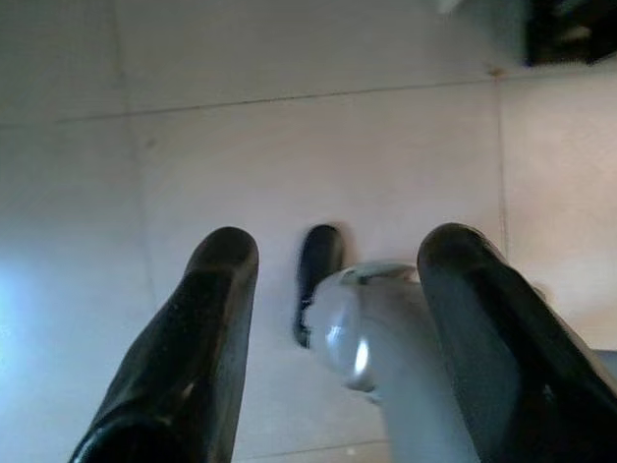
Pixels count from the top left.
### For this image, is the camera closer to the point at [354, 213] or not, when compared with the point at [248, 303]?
No

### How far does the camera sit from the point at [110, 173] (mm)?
About 599 mm

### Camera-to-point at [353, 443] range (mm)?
About 643 mm

